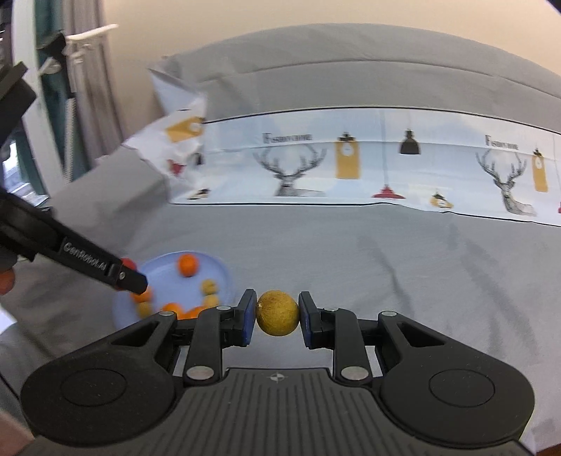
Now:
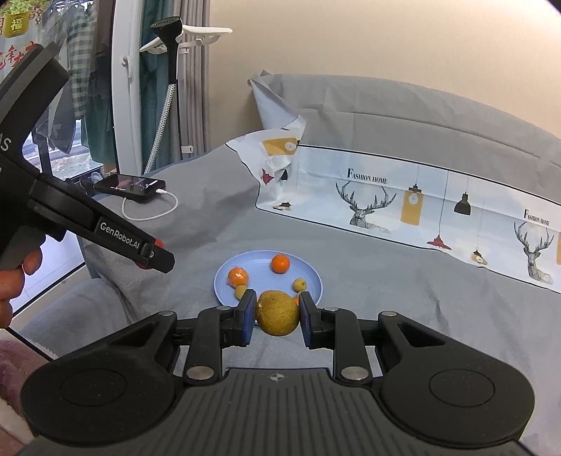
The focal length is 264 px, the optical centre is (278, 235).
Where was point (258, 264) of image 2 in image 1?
[162, 272]
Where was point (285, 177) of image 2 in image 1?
[201, 162]
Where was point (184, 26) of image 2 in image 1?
[69, 37]
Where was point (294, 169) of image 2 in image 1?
[207, 150]
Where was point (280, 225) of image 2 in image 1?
[196, 217]
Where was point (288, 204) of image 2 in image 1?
[206, 190]
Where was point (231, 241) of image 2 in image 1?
[142, 249]
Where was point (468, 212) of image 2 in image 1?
[417, 151]
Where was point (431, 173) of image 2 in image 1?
[361, 115]
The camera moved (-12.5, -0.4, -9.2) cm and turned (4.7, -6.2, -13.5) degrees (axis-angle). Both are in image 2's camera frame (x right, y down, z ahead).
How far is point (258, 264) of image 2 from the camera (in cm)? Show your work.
Same point in image 1: (162, 272)
Lens distortion: too large to triangulate
Estimated depth ≈ 54.1 cm
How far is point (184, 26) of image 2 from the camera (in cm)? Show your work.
Same point in image 1: (69, 37)
Lens distortion: too large to triangulate
Estimated depth ≈ 63.2 cm
